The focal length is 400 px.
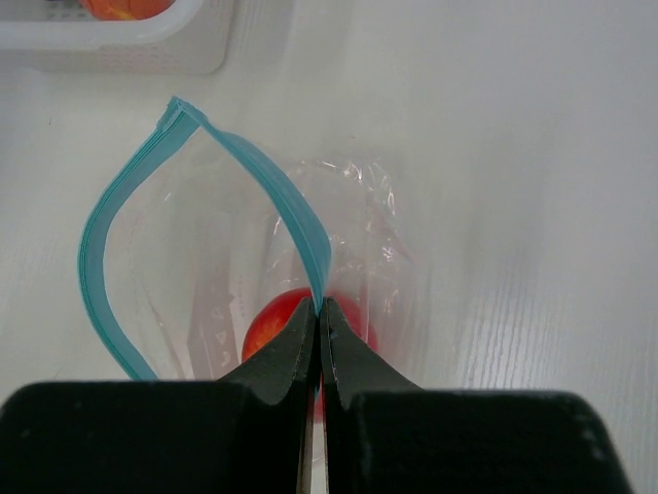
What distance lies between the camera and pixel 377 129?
0.989 feet

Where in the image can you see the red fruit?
[269,322]

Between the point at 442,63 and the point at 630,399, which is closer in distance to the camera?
the point at 630,399

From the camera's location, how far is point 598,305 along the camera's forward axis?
0.260 m

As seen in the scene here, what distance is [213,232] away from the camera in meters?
0.305

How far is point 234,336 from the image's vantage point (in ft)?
0.964

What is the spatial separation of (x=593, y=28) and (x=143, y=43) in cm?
30.4

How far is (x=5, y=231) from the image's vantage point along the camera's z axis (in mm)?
346

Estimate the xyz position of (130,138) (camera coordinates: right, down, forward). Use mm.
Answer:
(-168, -94, 337)

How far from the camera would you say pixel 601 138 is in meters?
0.274

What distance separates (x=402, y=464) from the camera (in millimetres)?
30

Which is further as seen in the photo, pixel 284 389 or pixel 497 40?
pixel 497 40

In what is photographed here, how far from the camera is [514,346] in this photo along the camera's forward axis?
26.6 centimetres

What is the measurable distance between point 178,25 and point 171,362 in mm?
228

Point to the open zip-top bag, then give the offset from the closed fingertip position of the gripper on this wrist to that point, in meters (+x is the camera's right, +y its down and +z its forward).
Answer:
(196,268), offset (-0.096, -0.007, 0.156)

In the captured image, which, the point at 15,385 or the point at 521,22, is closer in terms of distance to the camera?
the point at 521,22

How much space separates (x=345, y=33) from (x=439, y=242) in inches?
7.11

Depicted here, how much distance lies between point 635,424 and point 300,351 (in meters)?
0.264

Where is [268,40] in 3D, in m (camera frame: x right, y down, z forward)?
(-0.049, -0.171, 0.327)
